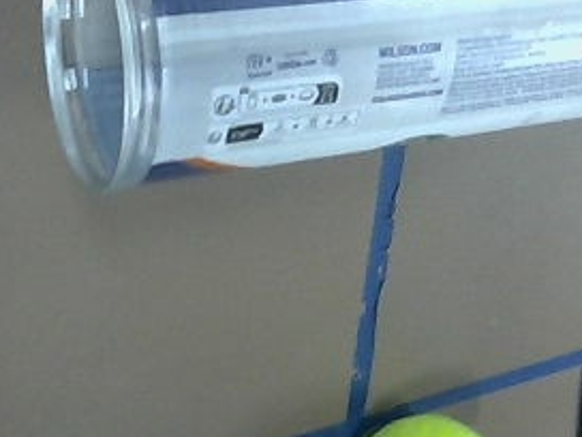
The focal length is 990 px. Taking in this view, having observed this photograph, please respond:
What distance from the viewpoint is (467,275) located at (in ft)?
1.38

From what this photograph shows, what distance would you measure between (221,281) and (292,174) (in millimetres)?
47

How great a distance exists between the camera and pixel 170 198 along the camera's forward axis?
0.33 m

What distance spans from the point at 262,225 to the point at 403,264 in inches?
2.76

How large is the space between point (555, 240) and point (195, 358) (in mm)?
165

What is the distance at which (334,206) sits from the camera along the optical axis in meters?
0.37

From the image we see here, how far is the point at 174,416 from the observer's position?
37.9 cm

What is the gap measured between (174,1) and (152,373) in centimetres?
17.2

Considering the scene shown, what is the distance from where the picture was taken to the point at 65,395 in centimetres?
35.1

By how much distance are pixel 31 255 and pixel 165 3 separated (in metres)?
0.12

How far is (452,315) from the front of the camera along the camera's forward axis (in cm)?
42.7

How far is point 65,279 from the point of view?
12.95 inches

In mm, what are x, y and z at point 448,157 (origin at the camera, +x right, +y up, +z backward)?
(59, 24, -385)

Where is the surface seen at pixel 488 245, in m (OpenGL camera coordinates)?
(0.080, -0.010, -0.417)

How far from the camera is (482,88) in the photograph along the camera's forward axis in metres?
0.28

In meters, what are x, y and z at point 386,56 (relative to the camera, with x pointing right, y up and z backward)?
(0.025, 0.042, -0.262)

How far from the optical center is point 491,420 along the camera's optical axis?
18.48 inches
